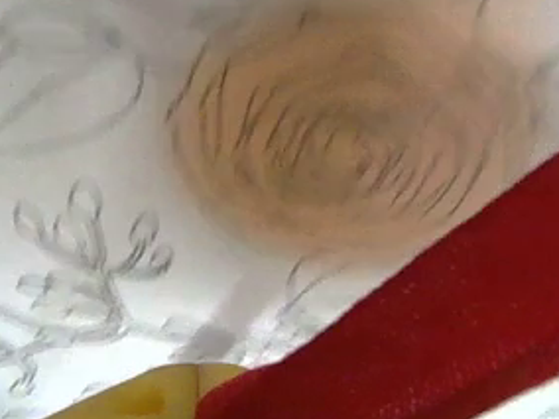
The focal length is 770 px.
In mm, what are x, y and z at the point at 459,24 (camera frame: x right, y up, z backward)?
(17, 18, -75)

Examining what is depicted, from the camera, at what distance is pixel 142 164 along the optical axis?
0.091 metres

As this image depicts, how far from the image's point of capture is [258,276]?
0.103 m

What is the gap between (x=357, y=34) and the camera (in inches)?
3.00

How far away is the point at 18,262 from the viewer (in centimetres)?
10.6

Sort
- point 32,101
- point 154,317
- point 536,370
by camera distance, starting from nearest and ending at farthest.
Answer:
point 536,370
point 32,101
point 154,317

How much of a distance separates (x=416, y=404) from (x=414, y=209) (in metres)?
0.033

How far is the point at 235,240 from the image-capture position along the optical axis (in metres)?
0.099

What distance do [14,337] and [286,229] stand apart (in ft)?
0.165

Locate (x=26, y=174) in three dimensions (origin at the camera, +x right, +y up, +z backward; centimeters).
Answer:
(-3.2, 0.4, -9.4)

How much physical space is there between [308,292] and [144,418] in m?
0.032

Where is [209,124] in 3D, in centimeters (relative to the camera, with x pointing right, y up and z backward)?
(-0.8, 0.9, -8.6)

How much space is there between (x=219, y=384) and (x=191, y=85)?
0.032m

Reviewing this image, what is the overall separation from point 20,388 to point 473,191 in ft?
0.270

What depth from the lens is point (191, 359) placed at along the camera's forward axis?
117 mm

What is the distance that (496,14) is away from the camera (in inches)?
2.90

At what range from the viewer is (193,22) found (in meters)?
0.077

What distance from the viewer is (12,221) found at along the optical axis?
100 mm

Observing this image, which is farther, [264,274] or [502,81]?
[264,274]

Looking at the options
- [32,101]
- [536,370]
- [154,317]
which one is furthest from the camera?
[154,317]

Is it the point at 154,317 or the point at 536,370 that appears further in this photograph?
the point at 154,317

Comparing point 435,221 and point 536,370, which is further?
point 435,221
